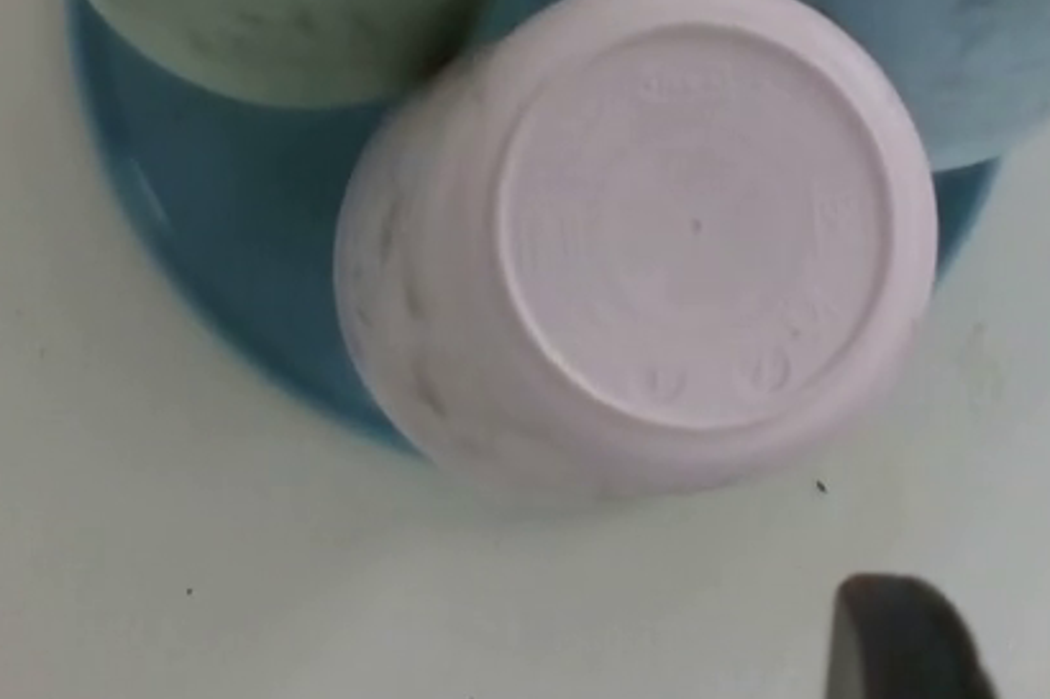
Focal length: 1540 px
Q1. How wide do my fingers need to spread to hold the cup at (636, 249)? Reply in plain English.
A1. From the image, the width of the cup at (636, 249) is estimated at 8 centimetres.

Q2. Depth of the cup at (636, 249) from the viewer? Reply in plain English.
A2. Measured from the camera, the cup at (636, 249) is 19 centimetres away.

